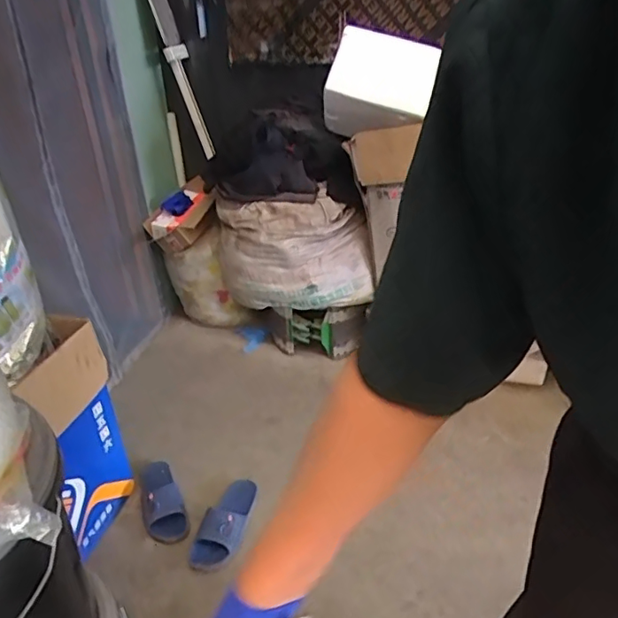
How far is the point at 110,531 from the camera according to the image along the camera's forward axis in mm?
1323

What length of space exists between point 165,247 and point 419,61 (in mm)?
982

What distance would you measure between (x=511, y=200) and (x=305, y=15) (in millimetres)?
1562

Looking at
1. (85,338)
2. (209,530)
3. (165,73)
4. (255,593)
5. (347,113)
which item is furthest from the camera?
(165,73)

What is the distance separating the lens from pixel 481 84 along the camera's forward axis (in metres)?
0.21

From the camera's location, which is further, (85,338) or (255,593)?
(85,338)

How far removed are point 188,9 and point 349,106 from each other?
639 millimetres

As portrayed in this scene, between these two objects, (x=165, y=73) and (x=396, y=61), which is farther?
(x=165, y=73)

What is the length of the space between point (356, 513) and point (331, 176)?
1.34 meters

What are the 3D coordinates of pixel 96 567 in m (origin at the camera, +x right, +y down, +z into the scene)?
(-0.501, 0.610, 1.286)

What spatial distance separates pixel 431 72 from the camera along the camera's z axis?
1.61m

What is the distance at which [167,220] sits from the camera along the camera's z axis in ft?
5.89

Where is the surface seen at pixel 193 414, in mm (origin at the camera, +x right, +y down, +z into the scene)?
(-360, 330, 1698)

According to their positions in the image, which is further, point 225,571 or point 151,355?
point 151,355

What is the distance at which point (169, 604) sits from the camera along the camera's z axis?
114.8 centimetres

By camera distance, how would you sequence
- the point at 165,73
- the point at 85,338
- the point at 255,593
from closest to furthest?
the point at 255,593 → the point at 85,338 → the point at 165,73

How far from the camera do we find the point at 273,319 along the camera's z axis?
1.96m

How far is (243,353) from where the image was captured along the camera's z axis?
192.4 cm

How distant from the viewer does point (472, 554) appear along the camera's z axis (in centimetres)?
127.0

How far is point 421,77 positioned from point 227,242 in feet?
2.51

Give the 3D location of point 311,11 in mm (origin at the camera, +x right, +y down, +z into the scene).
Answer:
(6, -851, 1563)

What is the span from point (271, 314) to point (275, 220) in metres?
0.42

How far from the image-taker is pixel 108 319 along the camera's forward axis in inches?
67.39
